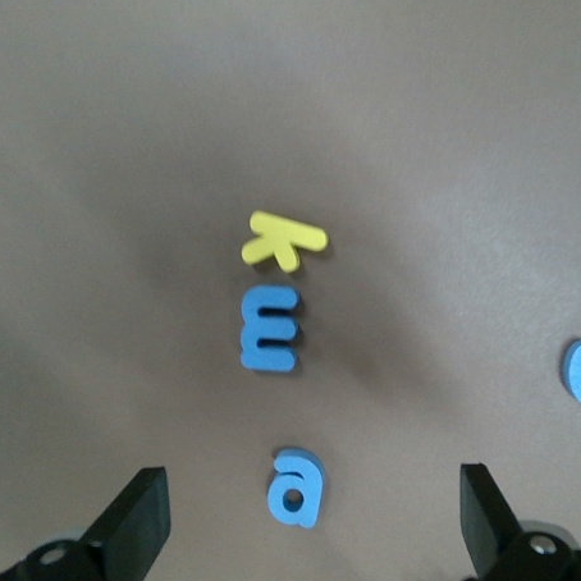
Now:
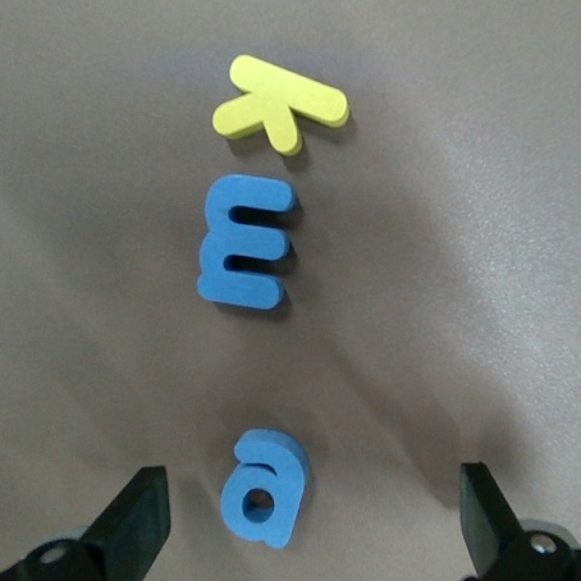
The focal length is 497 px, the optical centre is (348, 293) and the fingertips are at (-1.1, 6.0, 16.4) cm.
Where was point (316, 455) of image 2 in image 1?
[329, 464]
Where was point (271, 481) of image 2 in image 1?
[300, 484]
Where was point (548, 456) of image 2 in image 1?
[483, 450]
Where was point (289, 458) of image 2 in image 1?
[311, 467]
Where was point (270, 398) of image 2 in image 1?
[295, 427]
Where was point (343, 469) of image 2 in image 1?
[348, 471]
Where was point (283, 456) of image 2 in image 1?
[307, 466]
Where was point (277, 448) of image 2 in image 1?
[302, 461]
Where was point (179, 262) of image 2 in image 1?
[227, 345]
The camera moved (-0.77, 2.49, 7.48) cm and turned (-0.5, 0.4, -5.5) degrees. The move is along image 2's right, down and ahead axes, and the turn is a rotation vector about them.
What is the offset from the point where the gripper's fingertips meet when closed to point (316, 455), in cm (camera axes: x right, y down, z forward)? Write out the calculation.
In image 1: (329, 464)
Lens distortion: small
Corrected for the turn = (329, 464) rotated by (0.5, -0.4, 5.5) degrees = (310, 456)
Disparity in x = 310 − 316 = -6 px, too small to triangulate
Depth ≈ 15.2 cm
Right of the camera = (x − centre x) × depth / focal length = (316 − 348) × 15.2 / 497 = -1.0 cm
Down from the camera = (y − centre y) × depth / focal length = (455 − 293) × 15.2 / 497 = 5.0 cm
Offset = (right, down, depth) − fingertips = (-1.0, 5.0, 15.2) − (-1.1, 6.0, 16.4) = (0.1, -1.0, -1.2) cm
Between the fingers? maybe
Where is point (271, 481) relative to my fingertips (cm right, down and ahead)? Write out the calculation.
In image 1: (300, 484)
Lens distortion: small
Corrected for the turn = (300, 484) rotated by (0.5, -0.4, 5.5) degrees = (279, 474)
Disparity in x = 279 − 271 = 8 px, too small to triangulate
Depth ≈ 14.5 cm
Right of the camera = (x − centre x) × depth / focal length = (271 − 348) × 14.5 / 497 = -2.2 cm
Down from the camera = (y − centre y) × depth / focal length = (481 − 293) × 14.5 / 497 = 5.5 cm
Offset = (right, down, depth) − fingertips = (-2.2, 5.5, 14.5) − (-1.1, 6.0, 16.4) = (-1.1, -0.5, -1.9) cm
Between the fingers? yes
